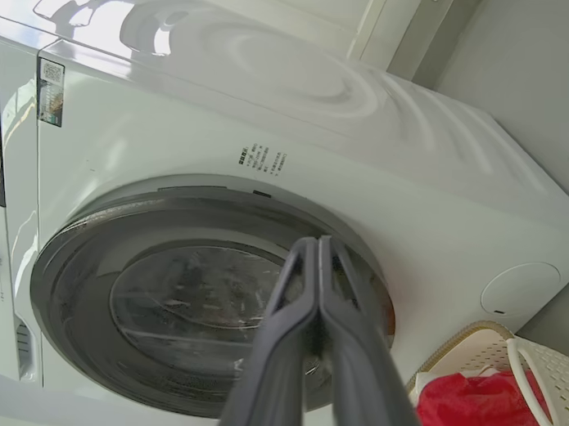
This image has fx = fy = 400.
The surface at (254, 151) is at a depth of 43.7 centimeters.
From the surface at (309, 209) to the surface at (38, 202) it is 32.0 centimeters.
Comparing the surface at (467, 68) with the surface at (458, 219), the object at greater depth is the surface at (467, 68).
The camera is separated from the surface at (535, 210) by 50.4 centimeters.
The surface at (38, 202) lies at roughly 48.4 centimeters from the camera.
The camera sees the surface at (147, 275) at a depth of 53.7 centimeters.
